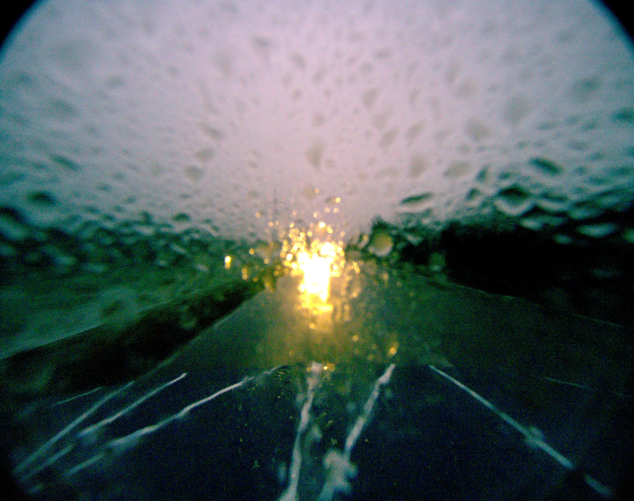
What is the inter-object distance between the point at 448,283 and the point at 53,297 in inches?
1489

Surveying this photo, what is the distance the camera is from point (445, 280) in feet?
36.3

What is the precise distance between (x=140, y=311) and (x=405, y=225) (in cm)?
3230

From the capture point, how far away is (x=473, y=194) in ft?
53.4

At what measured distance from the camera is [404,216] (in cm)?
3081

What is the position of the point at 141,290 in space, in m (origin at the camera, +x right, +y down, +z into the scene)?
(-21.41, 4.62, 27.04)

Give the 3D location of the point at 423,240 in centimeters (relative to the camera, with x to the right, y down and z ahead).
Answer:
(1336, -158, 2820)

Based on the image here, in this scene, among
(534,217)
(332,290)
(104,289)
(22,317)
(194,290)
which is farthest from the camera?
(104,289)

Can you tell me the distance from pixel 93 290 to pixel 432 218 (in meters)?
45.4

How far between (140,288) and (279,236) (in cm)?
3327

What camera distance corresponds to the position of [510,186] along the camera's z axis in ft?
50.2

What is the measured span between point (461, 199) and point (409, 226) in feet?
47.7

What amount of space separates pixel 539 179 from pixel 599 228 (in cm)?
633

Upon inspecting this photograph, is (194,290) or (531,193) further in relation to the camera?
(194,290)

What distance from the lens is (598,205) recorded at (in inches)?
353

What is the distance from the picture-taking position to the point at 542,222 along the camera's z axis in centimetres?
1320

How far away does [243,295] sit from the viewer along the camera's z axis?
8.64 m

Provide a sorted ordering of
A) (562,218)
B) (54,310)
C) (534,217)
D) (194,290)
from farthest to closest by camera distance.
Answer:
(194,290)
(54,310)
(534,217)
(562,218)

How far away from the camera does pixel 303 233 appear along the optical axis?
193ft

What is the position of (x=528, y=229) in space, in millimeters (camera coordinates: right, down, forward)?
(11176, -1255, 11814)

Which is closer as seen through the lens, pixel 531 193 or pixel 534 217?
pixel 531 193

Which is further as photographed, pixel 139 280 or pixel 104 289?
pixel 139 280

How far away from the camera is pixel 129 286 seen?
102 feet
